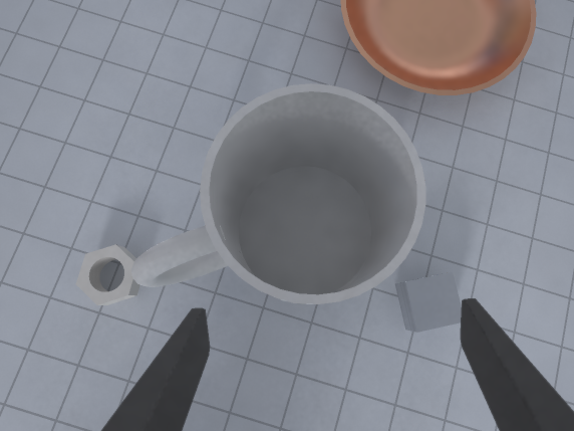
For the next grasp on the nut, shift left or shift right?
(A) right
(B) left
B

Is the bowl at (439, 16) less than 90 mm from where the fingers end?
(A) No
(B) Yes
A

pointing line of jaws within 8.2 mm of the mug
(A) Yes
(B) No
B

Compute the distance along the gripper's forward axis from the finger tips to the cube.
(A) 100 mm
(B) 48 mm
A

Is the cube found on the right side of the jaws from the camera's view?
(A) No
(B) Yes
B

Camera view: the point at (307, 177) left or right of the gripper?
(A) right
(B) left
B

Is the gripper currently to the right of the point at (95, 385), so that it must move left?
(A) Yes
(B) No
A

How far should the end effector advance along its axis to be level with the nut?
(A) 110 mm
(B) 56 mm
A

